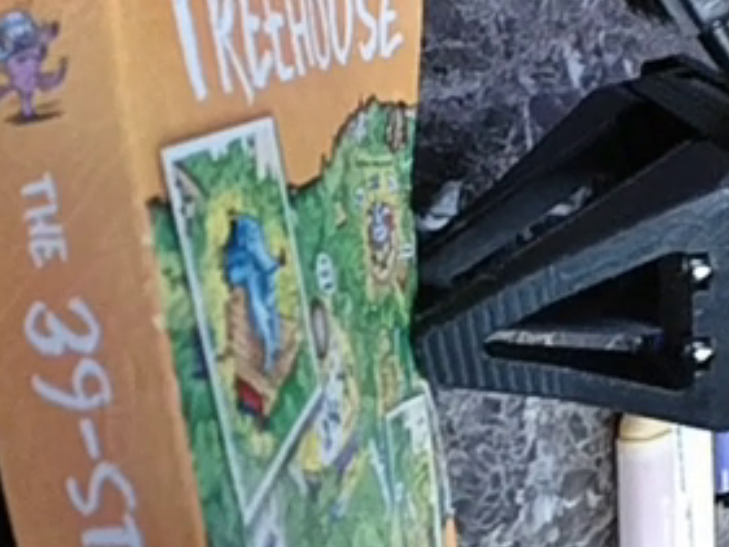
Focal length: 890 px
camera-to-book near 263,374 distance (mm):
98
depth at the point at 263,519 (mm):
92
the point at 387,198 range from camera (mm):
172
